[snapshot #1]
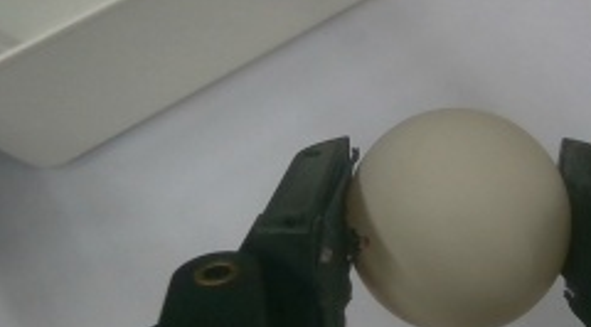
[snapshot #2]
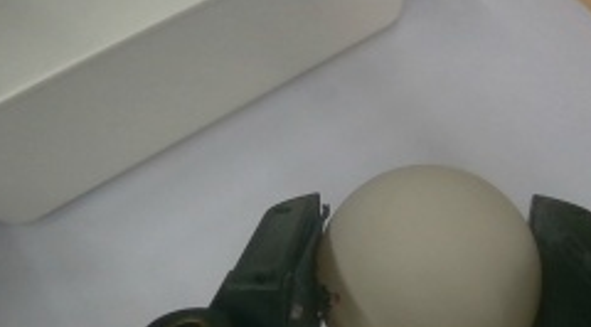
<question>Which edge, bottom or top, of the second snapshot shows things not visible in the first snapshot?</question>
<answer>top</answer>
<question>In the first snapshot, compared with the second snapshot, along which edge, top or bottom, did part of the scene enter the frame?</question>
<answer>bottom</answer>
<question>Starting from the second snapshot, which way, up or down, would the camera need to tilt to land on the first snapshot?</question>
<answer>down</answer>
